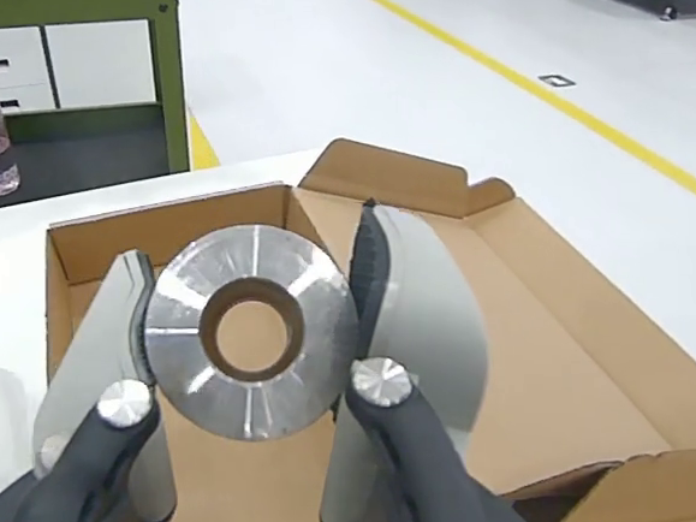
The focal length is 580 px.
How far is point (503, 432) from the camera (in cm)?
34.5
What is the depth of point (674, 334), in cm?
123.2
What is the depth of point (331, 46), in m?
2.532
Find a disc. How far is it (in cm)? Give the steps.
Pixel: (173, 330)
Edge pixels: (217, 433), (284, 230)
Span in the image = √((284 - 217)² + (433 - 230)²) = 214 px
Physical span ≈ 4.2 cm
Distance from the camera = focal length × physical span / span in the image = 580 × 4.2 / 214 = 11.4 cm
